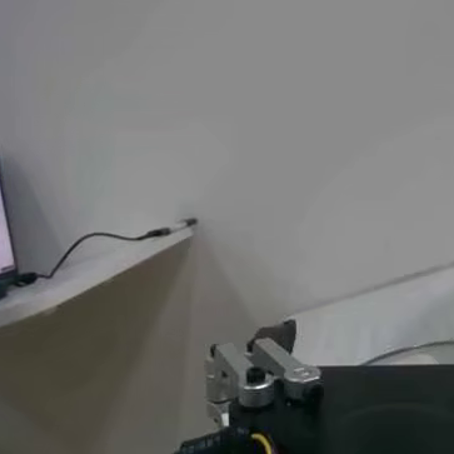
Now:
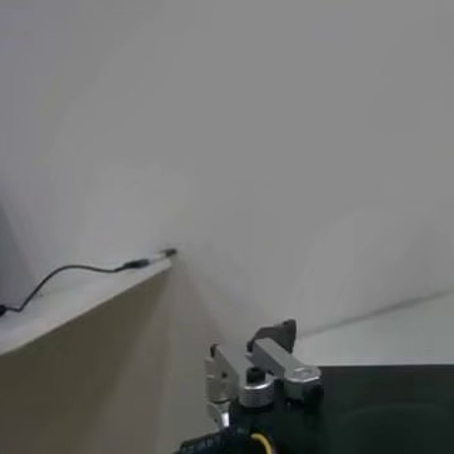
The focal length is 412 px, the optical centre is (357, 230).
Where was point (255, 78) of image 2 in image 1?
[272, 42]
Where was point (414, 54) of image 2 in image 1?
[435, 13]
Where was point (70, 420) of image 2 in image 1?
[101, 384]
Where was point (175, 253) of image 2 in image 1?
[196, 222]
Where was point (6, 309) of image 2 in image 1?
[37, 276]
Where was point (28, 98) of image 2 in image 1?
[47, 68]
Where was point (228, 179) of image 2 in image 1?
[246, 147]
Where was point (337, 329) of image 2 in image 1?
[356, 296]
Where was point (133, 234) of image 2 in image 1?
[154, 203]
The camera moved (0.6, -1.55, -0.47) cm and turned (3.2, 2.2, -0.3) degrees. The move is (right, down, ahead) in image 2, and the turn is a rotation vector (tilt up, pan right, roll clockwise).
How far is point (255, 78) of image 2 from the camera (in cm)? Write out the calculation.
Match in image 1: (272, 42)
Lens distortion: small
With the camera's turn undone = (272, 42) rotated by (-3.2, -2.2, 0.3) degrees = (258, 67)
Parallax in y = 67 - 78 = -11 px
Pixels from centre = 67 - 230 = -163 px
Depth = (focal length × move down - pixels from centre × move ahead) / parallax = (412 × (-1.55) - (-163) × (-0.47)) / (-11) = (-638.6 - 76.61) / (-11) = -715.21 / (-11) = 65.0 cm
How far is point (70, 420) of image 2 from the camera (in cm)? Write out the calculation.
Match in image 1: (101, 384)
Lens distortion: small
With the camera's turn undone = (101, 384) rotated by (-3.2, -2.2, 0.3) degrees = (71, 414)
Parallax in y = 414 - 420 = -6 px, too small to triangulate
Estimated depth ≈ 78.3 cm
